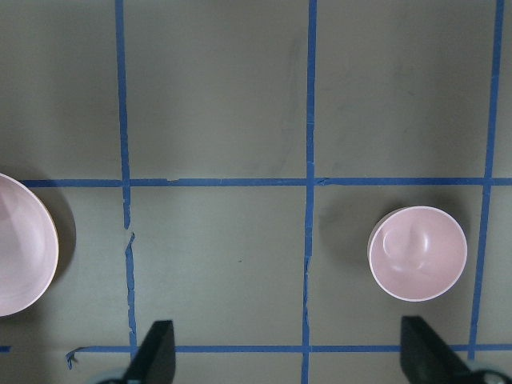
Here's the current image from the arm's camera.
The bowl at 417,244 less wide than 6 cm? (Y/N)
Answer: N
